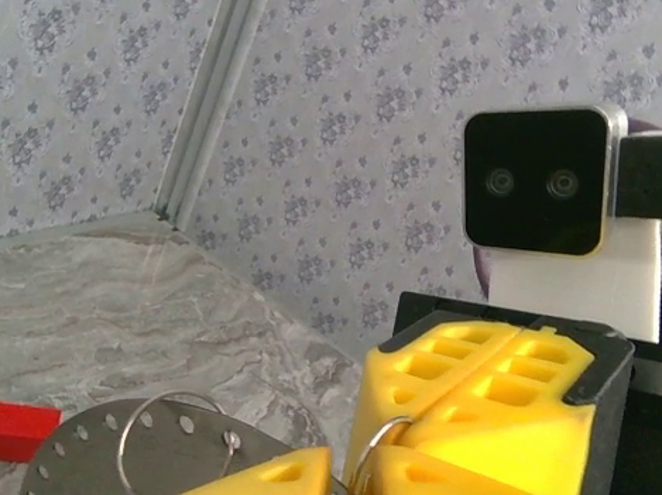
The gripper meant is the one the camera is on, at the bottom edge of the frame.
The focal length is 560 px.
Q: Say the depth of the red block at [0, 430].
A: Maybe 0.390 m.
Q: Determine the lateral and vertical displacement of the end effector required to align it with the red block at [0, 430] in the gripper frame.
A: Move 0.248 m left and 0.200 m down.
